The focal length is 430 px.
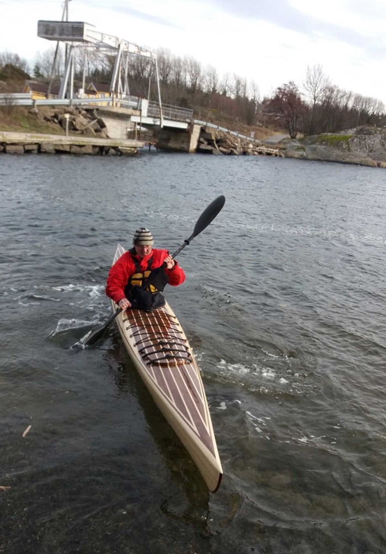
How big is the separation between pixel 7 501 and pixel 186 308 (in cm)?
570

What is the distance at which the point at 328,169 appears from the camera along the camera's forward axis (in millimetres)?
47562

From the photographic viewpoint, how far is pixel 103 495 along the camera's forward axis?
459cm

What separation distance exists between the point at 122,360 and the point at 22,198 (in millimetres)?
13472

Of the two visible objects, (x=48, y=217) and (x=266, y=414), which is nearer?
(x=266, y=414)

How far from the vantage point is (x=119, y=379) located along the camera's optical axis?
670cm

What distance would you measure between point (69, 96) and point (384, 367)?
156ft

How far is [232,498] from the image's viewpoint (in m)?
4.68

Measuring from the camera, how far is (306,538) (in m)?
4.31

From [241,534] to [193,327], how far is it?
4649mm

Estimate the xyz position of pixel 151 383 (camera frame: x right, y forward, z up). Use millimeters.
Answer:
(-555, 5801, -1423)

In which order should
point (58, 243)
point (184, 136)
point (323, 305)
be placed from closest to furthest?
point (323, 305) → point (58, 243) → point (184, 136)

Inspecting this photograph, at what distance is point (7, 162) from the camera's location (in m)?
26.4

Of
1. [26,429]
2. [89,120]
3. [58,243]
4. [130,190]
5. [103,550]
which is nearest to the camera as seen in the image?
[103,550]

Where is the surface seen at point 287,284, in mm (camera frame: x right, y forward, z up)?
(2498, 11555, -212)

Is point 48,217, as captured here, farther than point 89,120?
No

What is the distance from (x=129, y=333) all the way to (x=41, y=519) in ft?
10.1

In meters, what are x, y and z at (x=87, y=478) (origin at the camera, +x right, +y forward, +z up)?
(-1.16, 4.79, -2.22)

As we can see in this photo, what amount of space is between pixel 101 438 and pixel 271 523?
2229 millimetres

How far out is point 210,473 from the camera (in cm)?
442

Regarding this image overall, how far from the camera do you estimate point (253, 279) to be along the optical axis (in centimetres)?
1181

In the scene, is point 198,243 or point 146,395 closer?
point 146,395

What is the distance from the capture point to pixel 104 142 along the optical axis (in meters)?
38.0
